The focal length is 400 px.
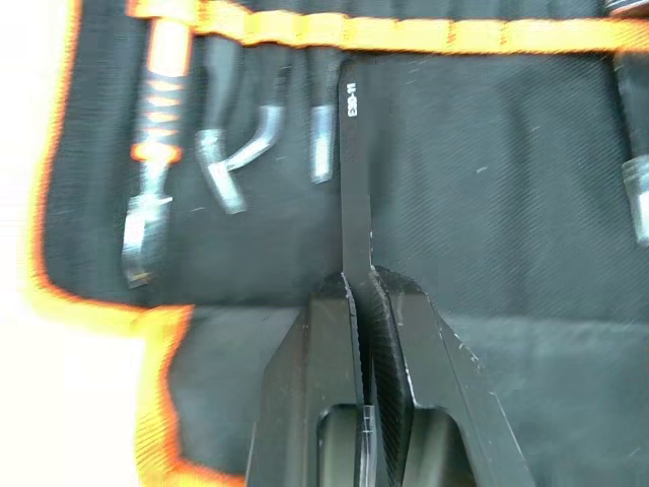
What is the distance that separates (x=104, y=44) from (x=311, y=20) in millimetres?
60

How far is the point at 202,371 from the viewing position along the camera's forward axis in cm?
9.7

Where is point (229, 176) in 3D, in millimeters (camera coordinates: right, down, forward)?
(-27, -18, 111)

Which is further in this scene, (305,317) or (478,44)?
(478,44)

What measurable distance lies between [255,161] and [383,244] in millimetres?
43

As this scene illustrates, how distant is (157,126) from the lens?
109mm

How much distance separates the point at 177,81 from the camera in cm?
11.2

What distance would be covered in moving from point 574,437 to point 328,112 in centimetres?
10.8

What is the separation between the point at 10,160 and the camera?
0.334ft

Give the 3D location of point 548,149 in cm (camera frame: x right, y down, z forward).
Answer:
(6.5, -2.7, 11.6)

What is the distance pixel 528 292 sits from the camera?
108 mm

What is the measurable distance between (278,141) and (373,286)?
5.3 cm

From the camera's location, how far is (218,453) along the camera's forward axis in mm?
93

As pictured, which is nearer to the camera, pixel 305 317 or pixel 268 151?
pixel 305 317

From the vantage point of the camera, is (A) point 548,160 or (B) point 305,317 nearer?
(B) point 305,317

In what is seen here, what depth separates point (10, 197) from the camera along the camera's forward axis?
10.0cm

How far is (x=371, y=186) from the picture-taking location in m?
0.112
